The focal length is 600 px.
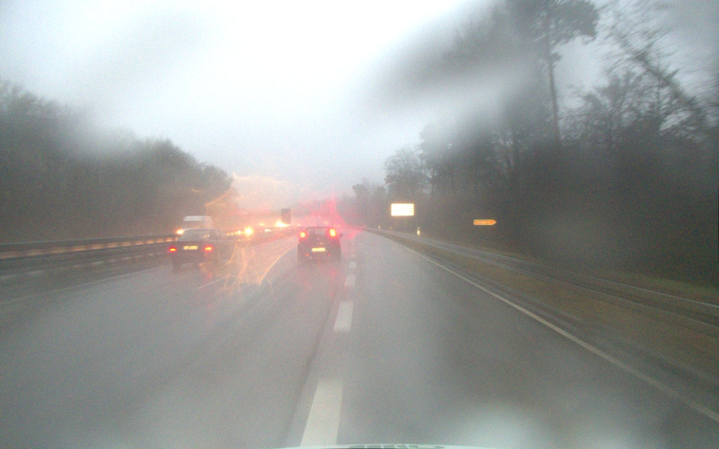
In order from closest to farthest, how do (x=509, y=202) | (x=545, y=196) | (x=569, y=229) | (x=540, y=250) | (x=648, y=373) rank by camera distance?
(x=648, y=373) < (x=569, y=229) < (x=545, y=196) < (x=540, y=250) < (x=509, y=202)

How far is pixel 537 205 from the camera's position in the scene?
3208 cm

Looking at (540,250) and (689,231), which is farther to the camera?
(540,250)

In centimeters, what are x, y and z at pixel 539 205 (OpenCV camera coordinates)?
(916, -76, 3179)

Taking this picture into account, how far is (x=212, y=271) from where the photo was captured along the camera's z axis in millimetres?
20009

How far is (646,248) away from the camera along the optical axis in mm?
20703

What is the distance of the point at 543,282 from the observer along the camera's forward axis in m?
15.0

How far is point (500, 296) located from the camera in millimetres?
13184

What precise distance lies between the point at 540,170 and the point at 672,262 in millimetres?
12531

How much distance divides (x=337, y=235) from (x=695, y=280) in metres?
11.8

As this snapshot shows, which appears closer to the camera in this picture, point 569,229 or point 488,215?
point 569,229

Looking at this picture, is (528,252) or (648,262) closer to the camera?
(648,262)

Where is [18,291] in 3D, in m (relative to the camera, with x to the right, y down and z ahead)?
(-8.31, 1.61, 14.47)

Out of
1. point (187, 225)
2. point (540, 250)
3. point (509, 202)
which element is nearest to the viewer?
point (187, 225)

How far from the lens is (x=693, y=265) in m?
17.5

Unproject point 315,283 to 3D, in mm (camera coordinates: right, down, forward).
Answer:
(-1819, 2180, 22274)

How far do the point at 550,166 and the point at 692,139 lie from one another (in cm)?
1147

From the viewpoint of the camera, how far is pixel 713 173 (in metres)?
16.4

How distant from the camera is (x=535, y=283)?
14.9 m

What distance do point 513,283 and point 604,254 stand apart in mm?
10786

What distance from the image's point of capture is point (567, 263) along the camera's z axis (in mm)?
23890

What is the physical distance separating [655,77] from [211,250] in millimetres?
15422

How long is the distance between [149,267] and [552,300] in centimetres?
1329
